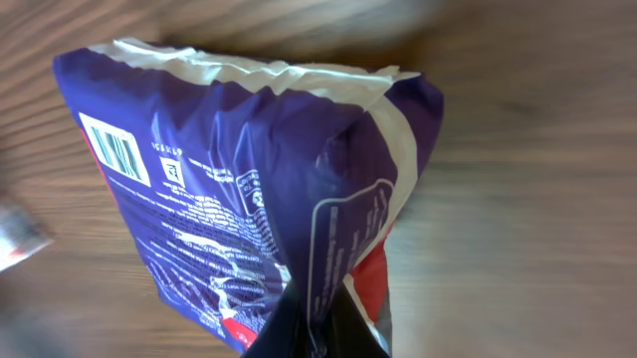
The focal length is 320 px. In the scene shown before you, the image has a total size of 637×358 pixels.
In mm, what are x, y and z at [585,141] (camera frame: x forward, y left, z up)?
(125, -106, 14)

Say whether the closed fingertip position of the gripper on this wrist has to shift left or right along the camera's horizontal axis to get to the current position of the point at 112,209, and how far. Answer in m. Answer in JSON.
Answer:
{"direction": "left", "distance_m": 0.145}

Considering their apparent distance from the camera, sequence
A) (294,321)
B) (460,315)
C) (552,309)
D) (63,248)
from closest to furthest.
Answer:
(294,321) < (552,309) < (460,315) < (63,248)

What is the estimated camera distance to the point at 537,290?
0.548ft

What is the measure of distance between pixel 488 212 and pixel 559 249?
0.126 ft

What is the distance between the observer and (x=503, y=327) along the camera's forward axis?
187 millimetres

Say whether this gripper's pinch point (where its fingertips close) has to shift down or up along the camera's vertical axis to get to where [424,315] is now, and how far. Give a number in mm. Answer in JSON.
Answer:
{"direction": "down", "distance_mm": 51}

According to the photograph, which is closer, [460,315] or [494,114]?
[494,114]

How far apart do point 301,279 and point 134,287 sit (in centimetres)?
26.9

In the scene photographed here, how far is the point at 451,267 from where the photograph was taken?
174mm

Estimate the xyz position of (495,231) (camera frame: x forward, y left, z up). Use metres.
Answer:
(0.156, -0.087, -0.026)

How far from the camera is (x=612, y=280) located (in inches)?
6.01

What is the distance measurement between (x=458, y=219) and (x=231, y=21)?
140 mm

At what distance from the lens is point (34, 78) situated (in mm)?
186

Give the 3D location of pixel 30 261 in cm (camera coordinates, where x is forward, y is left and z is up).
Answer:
(30.8, 27.4, -8.0)

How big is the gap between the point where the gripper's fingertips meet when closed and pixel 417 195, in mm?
84

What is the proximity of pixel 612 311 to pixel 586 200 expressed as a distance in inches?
2.80

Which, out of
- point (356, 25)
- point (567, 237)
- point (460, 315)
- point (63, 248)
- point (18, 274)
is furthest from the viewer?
point (18, 274)

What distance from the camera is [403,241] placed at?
17.5 cm

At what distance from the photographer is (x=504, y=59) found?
0.119 m

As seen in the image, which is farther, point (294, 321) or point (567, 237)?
point (567, 237)

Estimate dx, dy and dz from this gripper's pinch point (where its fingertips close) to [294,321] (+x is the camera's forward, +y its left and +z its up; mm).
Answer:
(-26, 4, 4)

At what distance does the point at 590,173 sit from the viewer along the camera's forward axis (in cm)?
13.1

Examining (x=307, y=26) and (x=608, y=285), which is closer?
(x=307, y=26)

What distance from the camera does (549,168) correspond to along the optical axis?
13.4 cm

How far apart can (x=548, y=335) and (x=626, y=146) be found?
117 mm

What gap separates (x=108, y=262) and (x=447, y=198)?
0.269 m
